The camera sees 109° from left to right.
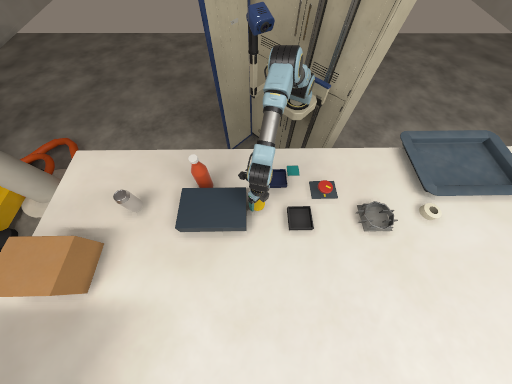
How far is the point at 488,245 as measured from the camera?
2.485 ft

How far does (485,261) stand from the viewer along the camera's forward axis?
28.72 inches

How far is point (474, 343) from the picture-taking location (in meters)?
0.61

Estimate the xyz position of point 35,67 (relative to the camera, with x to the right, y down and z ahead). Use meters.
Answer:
(-3.228, -1.822, 2.676)

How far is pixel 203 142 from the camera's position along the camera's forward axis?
6.818ft

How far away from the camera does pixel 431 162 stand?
927 millimetres

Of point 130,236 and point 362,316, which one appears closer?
point 362,316

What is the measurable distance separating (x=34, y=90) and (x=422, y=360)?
4404 mm

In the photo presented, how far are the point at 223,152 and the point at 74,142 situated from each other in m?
2.05

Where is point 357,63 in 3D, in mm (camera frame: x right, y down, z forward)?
(471, -596, 848)

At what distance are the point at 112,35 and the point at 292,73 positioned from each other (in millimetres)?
4259

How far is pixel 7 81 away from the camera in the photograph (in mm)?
2529

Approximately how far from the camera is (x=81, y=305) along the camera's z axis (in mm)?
652

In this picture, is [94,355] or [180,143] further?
[180,143]

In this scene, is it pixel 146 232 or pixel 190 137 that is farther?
pixel 190 137

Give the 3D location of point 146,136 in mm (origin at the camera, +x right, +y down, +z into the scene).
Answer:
(-1264, -641, 2111)

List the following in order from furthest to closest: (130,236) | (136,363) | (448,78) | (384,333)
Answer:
(448,78), (130,236), (384,333), (136,363)

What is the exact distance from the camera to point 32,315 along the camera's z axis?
638 millimetres

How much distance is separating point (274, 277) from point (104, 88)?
327.0 centimetres

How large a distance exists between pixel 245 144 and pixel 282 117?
1.781 ft

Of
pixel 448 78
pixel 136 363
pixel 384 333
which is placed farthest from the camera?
pixel 448 78

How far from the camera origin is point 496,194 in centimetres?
80.6

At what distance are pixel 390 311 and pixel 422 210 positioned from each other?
0.46 metres
